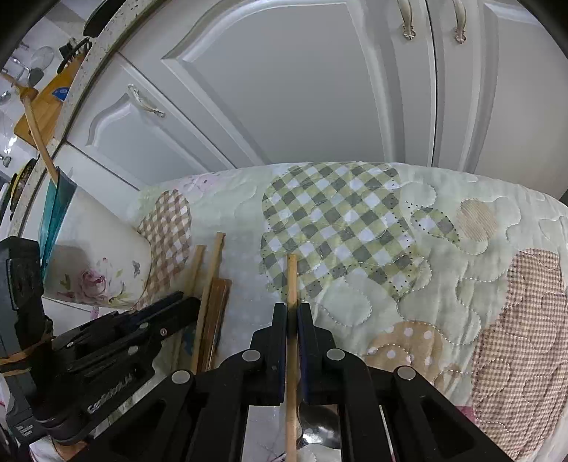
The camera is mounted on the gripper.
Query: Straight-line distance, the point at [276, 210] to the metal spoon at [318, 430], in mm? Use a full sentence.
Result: The segment joining the point at [276, 210] and the metal spoon at [318, 430] has a length of 145 millimeters.
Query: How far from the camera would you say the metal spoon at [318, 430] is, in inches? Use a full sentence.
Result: The distance from the camera to the metal spoon at [318, 430] is 3.5 inches.
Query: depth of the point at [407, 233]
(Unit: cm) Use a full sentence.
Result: The camera is separated from the point at [407, 233] by 11.4 centimeters.
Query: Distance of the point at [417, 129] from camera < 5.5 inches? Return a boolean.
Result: False
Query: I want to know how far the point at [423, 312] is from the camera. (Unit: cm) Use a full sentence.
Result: The point at [423, 312] appears at a camera distance of 9.4 centimeters.
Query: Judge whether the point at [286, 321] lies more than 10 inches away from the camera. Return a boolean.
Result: False
